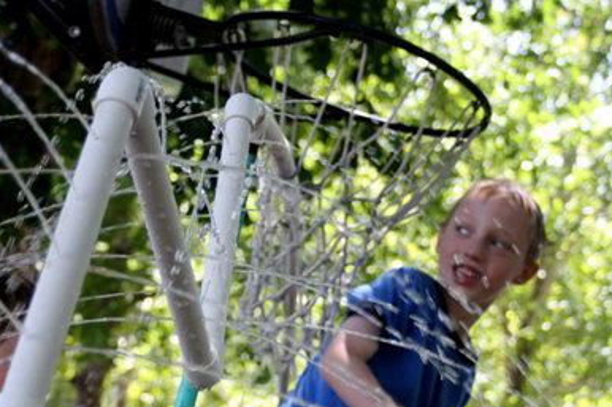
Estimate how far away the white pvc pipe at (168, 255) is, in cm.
151.3
